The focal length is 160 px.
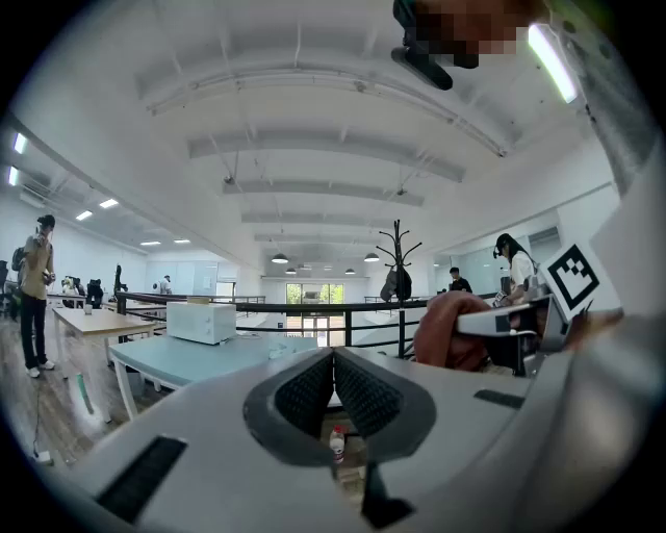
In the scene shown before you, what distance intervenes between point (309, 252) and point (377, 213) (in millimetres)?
2978

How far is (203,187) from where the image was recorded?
9.430ft

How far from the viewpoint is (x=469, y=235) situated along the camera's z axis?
369.5 centimetres

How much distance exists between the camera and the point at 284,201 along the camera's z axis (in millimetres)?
4321

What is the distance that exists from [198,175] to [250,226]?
2808 millimetres

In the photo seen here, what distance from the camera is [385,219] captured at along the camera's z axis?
5210 millimetres

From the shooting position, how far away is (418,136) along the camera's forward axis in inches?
87.01

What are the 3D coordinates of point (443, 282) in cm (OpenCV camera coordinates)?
(406.6, 49.4, 506.8)

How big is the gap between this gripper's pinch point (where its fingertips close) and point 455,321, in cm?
18.3

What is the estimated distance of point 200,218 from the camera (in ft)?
9.718

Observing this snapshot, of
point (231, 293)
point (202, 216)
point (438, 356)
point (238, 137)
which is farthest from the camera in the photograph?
point (231, 293)

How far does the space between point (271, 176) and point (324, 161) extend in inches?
54.75

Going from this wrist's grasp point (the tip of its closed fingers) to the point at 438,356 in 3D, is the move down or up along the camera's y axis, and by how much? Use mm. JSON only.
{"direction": "down", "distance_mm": 70}

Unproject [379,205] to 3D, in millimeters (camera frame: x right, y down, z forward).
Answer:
(1408, -1930, 4474)

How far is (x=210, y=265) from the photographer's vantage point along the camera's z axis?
4.906 metres

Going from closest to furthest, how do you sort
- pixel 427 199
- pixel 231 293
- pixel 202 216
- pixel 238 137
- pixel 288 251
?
pixel 238 137 < pixel 202 216 < pixel 427 199 < pixel 231 293 < pixel 288 251

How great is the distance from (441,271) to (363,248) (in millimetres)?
3186

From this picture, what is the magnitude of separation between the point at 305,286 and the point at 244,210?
348.3cm

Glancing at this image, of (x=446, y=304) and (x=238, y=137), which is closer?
(x=446, y=304)

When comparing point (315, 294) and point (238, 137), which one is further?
point (315, 294)

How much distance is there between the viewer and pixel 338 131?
2281 mm

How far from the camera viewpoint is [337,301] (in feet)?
19.331

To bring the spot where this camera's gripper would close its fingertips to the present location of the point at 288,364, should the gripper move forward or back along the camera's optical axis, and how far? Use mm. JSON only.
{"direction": "back", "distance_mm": 29}

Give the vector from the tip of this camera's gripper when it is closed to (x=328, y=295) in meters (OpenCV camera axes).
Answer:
(-0.180, 0.938, 5.825)

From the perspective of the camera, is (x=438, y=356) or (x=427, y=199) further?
(x=427, y=199)

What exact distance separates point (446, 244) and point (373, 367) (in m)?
5.553

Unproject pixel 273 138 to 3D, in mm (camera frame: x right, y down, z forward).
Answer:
(-1101, -2411, 2315)
